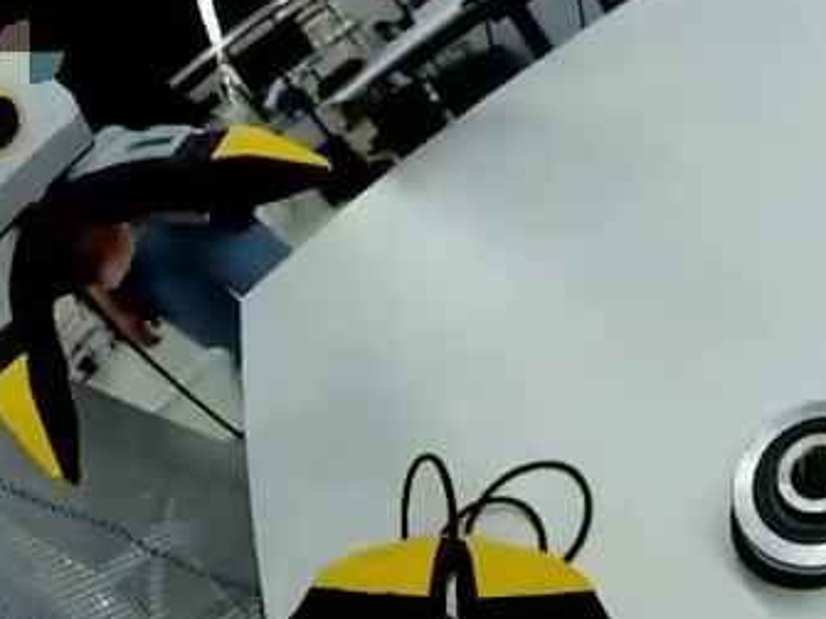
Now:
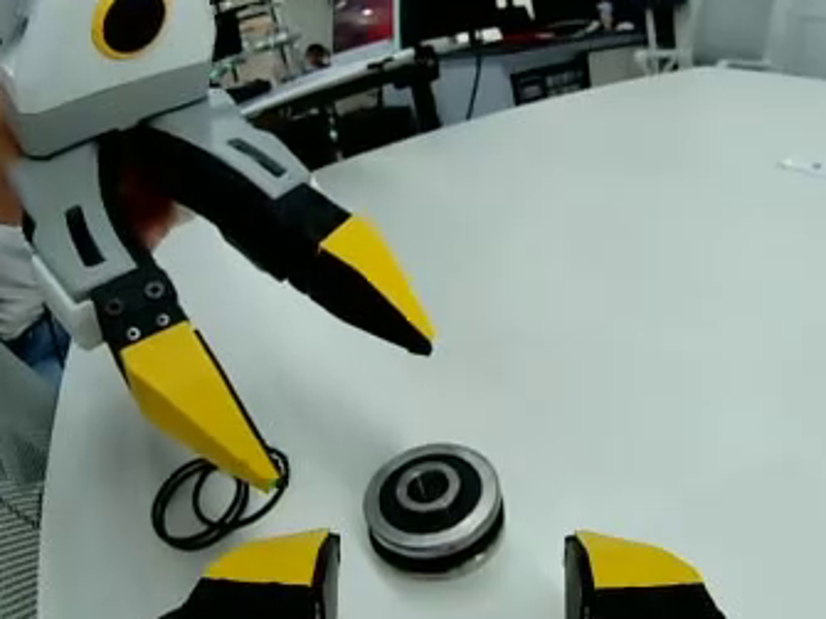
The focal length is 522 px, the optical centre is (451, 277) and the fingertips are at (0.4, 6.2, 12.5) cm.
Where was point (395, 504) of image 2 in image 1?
[778, 500]
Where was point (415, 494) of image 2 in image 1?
[801, 485]
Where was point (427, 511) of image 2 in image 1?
[823, 509]
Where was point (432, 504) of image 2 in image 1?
out of view
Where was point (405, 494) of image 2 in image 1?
[790, 486]
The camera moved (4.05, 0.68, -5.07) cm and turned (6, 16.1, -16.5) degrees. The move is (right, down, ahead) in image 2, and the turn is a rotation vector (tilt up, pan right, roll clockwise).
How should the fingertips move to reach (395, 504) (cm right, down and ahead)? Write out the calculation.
In image 1: (778, 500)
Lens distortion: too large to triangulate
Depth ≈ 14.2 cm
Right of the camera ≈ -1.6 cm
Down from the camera ≈ 6.6 cm
From the fingertips = (right, down, depth) - fingertips = (-1.6, 6.6, 14.2) - (0.4, 6.2, 12.5) = (-2.0, 0.4, 1.7) cm
Between the fingers? no
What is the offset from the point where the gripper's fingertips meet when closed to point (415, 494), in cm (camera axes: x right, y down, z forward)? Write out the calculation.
In image 1: (801, 485)
Lens distortion: too large to triangulate
Depth ≈ 14.4 cm
Right of the camera ≈ -1.1 cm
Down from the camera ≈ 6.4 cm
From the fingertips = (right, down, depth) - fingertips = (-1.1, 6.4, 14.4) - (0.4, 6.2, 12.5) = (-1.5, 0.2, 1.9) cm
Between the fingers? no
